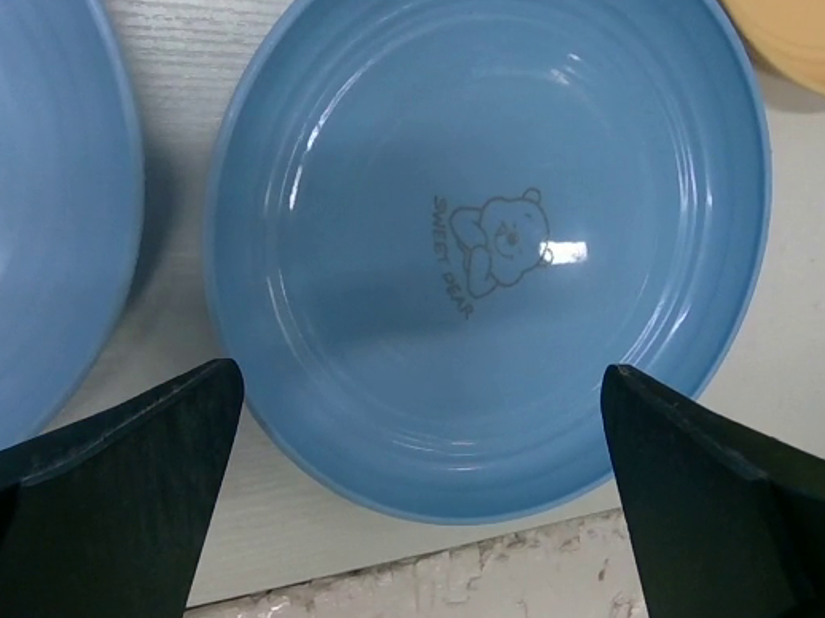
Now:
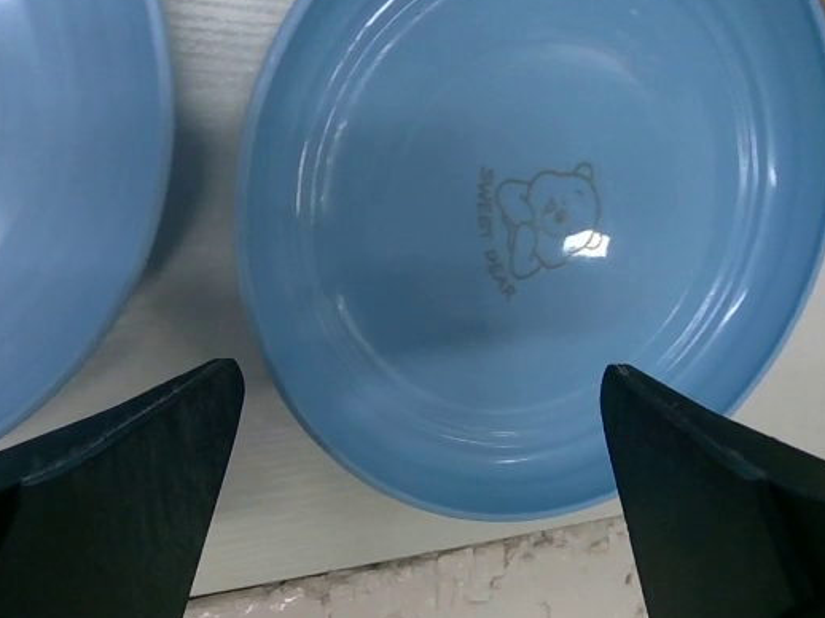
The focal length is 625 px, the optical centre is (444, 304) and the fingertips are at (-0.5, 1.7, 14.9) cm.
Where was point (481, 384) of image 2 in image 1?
[440, 397]
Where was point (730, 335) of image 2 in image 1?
[681, 340]
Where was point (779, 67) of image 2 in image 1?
[708, 95]
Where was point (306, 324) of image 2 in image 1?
[273, 341]
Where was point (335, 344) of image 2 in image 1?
[301, 361]
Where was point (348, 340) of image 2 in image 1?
[313, 357]
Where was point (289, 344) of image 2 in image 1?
[256, 361]
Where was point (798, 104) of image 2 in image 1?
[728, 128]
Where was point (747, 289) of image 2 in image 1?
[694, 297]
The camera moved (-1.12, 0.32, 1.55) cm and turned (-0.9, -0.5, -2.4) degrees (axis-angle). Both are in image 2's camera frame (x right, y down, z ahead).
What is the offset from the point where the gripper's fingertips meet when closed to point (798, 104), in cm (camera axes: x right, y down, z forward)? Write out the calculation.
In image 1: (728, 128)
Lens distortion: small
Corrected for the turn = (728, 128) rotated by (0.9, 0.5, 2.4) degrees = (743, 129)
Parallax in x = 743 - 798 = -55 px
Pixels from centre = 743 - 444 = 299 px
Depth = (focal length · move right - pixels from centre · move ahead) / parallax = (625 · (-1.12) - 299 · 1.55) / (-55) = (-700 - 463.45) / (-55) = -1163.45 / (-55) = 21.2 cm
Right of the camera ≈ 12.2 cm
Down from the camera ≈ -6.9 cm
Offset = (right, down, depth) - fingertips = (12.2, -6.9, 21.2) - (-0.5, 1.7, 14.9) = (12.7, -8.6, 6.3) cm
Would the fingertips close on that exact spot? no
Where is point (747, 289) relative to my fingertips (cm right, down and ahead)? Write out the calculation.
In image 1: (694, 297)
Lens distortion: small
Corrected for the turn = (694, 297) rotated by (0.9, 0.5, 2.4) degrees = (701, 298)
Parallax in x = 701 - 747 = -46 px
Pixels from centre = 701 - 444 = 257 px
Depth = (focal length · move right - pixels from centre · move ahead) / parallax = (625 · (-1.12) - 257 · 1.55) / (-46) = (-700 - 398.35) / (-46) = -1098.35 / (-46) = 23.9 cm
Right of the camera = (x - centre x) · depth / focal length = (747 - 444) · 23.9 / 625 = 11.6 cm
Down from the camera = (y - centre y) · depth / focal length = (289 - 304) · 23.9 / 625 = -0.6 cm
Offset = (right, down, depth) - fingertips = (11.6, -0.6, 23.9) - (-0.5, 1.7, 14.9) = (12.1, -2.3, 9.0) cm
Would the fingertips close on that exact spot? no
